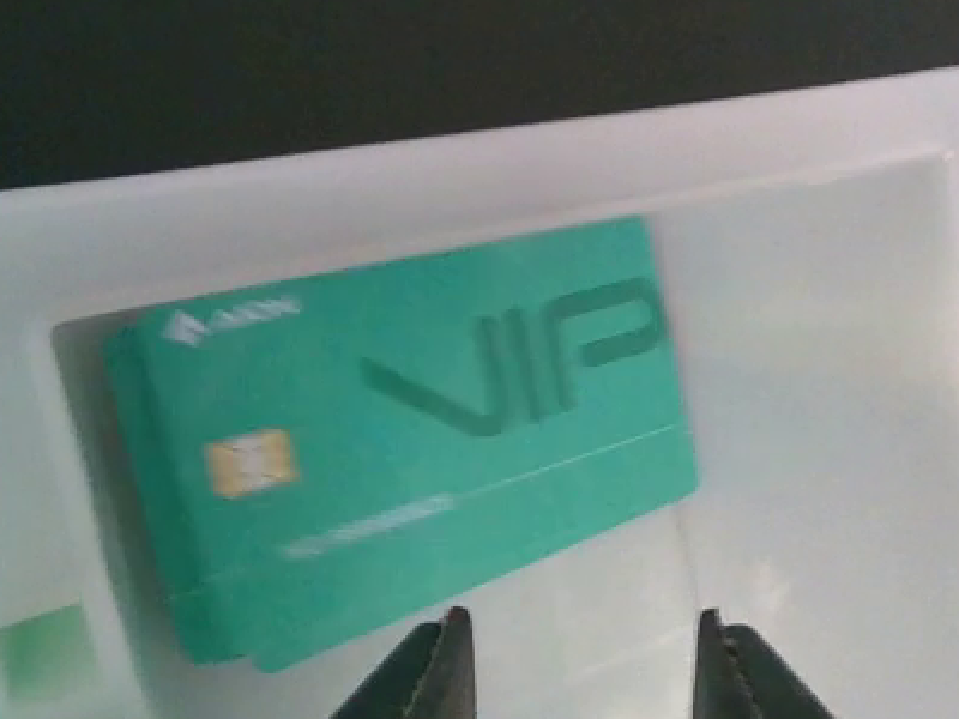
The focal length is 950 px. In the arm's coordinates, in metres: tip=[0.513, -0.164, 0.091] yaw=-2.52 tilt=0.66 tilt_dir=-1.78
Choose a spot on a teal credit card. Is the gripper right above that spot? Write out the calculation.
Teal credit card: at (363, 444)
Spot straight below the gripper: (386, 540)
Offset right in the picture: about -0.004 m
Offset up in the picture: about 0.017 m
Picture right, in the arm's axes = (cos(yaw), sin(yaw)) = (cos(-2.52), sin(-2.52)) = (-0.813, -0.582)
Picture up, in the arm's axes = (-sin(yaw), cos(yaw)) = (0.582, -0.813)
Move = offset right * picture right + offset up * picture up = -0.004 * (-0.813, -0.582) + 0.017 * (0.582, -0.813) = (0.013, -0.011) m
Goal = tip + move = (0.513, -0.164) + (0.013, -0.011) = (0.526, -0.175) m
Distance to move = sqrt(0.013^2 + (-0.011)^2) = 0.017 m
Lined up (within 0.02 m)? 0.017 < 0.02, so yes
